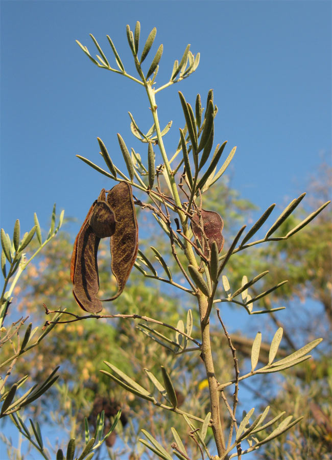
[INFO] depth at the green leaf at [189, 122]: 284 mm
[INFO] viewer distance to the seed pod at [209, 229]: 325 mm
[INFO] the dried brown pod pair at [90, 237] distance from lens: 293 mm
